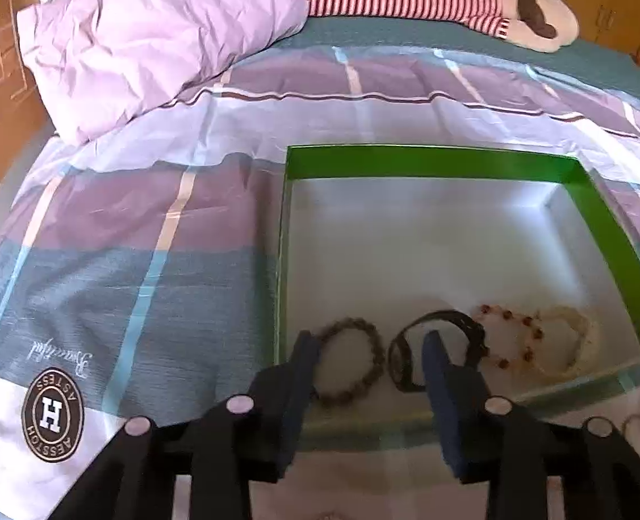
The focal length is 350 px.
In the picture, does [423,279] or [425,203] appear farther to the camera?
[425,203]

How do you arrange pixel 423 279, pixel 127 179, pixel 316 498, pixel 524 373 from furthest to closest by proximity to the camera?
1. pixel 127 179
2. pixel 423 279
3. pixel 524 373
4. pixel 316 498

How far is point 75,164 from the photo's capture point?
375mm

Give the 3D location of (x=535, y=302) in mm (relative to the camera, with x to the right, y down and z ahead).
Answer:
(182, 38, 255)

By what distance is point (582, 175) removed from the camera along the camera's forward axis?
0.833 ft

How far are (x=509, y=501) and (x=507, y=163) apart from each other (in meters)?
0.29

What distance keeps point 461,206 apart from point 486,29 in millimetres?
714

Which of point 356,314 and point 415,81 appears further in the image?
point 415,81

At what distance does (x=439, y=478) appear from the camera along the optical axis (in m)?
0.18

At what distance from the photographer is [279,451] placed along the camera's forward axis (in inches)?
2.74

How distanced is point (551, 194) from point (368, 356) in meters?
0.25

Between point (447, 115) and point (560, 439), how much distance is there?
44.6 centimetres

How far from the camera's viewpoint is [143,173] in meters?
0.36

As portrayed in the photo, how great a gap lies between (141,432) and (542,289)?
307mm

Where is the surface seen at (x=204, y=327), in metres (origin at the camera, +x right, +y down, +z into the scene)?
(-0.090, 0.051, 0.256)

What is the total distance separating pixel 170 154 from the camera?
38.3 centimetres

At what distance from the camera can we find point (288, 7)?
53.9 cm

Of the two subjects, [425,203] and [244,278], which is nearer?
[244,278]

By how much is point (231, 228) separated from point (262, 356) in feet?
0.41

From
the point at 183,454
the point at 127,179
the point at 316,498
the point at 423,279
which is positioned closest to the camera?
the point at 183,454

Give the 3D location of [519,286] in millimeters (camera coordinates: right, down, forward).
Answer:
(171, 24, 265)

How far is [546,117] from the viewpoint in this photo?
0.43 m

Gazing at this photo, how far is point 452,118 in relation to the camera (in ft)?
1.36
